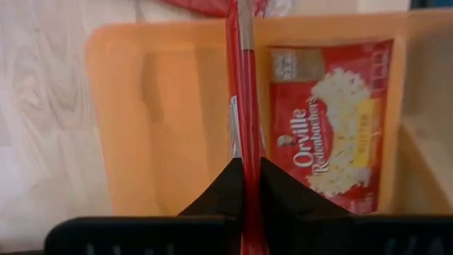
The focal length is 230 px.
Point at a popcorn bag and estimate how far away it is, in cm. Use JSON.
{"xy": [329, 85], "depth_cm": 19.7}
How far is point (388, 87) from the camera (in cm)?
20.4
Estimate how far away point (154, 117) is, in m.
0.21
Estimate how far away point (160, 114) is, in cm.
21.1
